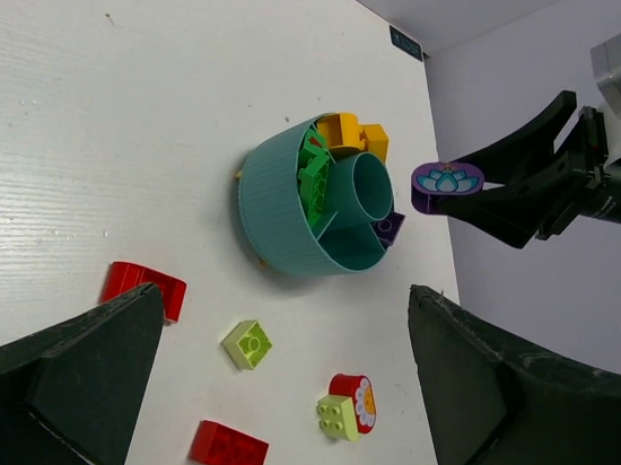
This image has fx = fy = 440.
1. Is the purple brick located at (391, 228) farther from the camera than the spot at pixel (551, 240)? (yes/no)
no
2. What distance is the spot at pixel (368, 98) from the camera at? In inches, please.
25.4 inches
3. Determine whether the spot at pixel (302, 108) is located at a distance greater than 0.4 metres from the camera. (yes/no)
yes
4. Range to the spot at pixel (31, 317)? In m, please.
0.282 metres
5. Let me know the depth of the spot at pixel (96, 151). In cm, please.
33.3 centimetres
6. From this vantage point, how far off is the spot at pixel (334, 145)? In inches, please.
15.6 inches
